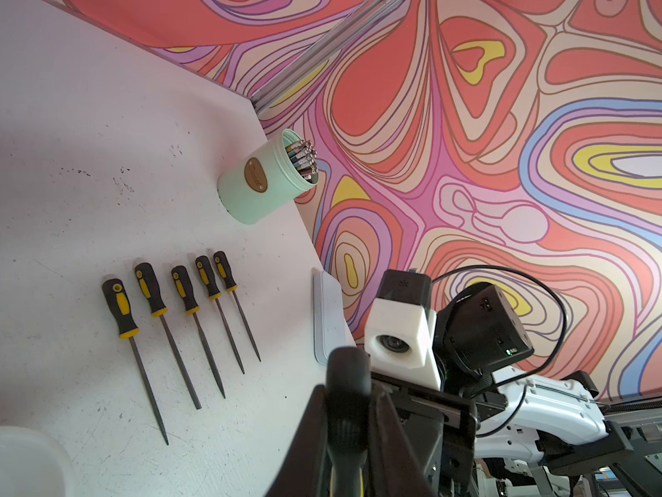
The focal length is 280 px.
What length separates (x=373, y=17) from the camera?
2.150 feet

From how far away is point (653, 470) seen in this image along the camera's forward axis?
539mm

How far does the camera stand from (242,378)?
41.4 cm

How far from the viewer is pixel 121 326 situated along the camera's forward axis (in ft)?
1.015

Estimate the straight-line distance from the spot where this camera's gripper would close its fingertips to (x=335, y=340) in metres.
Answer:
0.530

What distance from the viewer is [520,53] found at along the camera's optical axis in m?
0.563

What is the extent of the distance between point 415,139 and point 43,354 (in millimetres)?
701

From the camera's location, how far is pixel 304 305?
2.001 feet

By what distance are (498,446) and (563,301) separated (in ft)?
1.255

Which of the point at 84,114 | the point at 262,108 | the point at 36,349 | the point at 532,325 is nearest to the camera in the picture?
the point at 36,349

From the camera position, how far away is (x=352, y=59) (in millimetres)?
702

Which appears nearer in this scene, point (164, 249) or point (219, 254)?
point (164, 249)

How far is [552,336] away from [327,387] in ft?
2.496

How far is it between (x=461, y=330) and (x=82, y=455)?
34.5 cm

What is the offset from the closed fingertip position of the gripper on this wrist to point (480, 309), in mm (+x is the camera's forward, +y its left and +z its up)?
(140, -126, -1)

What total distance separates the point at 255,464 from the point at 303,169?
0.404 m

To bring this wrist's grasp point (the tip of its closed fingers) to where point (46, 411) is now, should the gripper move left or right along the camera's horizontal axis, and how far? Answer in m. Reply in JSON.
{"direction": "left", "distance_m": 0.242}

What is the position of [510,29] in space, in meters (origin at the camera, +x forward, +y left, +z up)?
(0.565, -0.386, 0.439)

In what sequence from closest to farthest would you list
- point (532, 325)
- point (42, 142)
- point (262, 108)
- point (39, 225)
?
point (39, 225)
point (42, 142)
point (532, 325)
point (262, 108)

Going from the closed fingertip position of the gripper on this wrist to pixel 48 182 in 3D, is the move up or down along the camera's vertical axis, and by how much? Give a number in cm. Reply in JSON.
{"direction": "up", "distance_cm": 11.5}

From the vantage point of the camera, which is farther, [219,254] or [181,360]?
[219,254]

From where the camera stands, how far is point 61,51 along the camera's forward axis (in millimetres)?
374

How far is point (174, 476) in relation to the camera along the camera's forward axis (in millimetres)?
302

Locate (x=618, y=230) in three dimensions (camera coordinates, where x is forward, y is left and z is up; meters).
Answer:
(0.543, -0.602, 0.035)

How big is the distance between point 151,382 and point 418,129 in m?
0.675

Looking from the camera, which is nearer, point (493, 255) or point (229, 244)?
point (229, 244)

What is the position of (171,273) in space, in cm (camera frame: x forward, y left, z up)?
(38.0, 20.9, -3.1)
